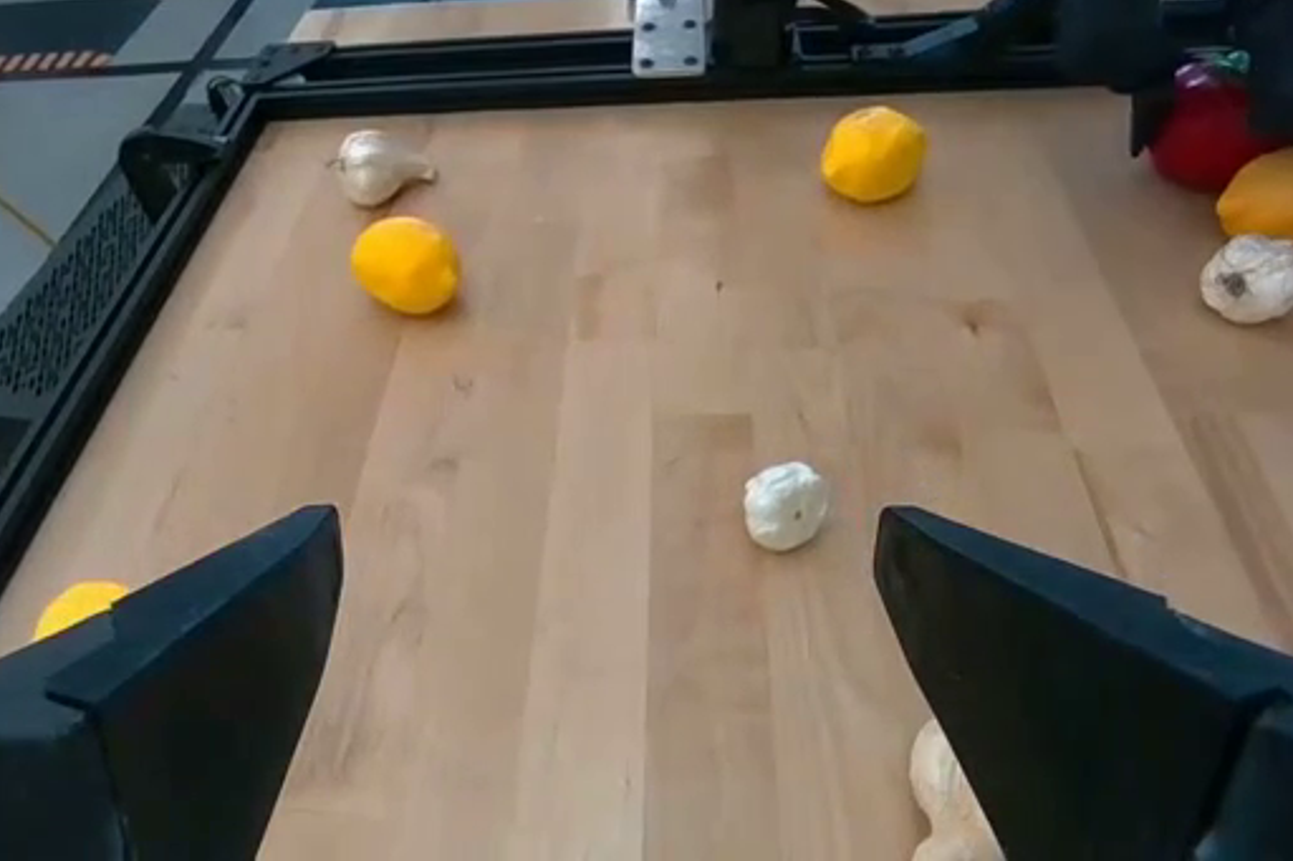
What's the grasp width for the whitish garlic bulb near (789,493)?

Roughly 3.5 cm.

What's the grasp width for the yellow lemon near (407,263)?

Roughly 5.9 cm.

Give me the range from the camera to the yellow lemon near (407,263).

Roughly 43.8 cm.

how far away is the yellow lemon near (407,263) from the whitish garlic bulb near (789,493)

Roughly 23.1 cm.

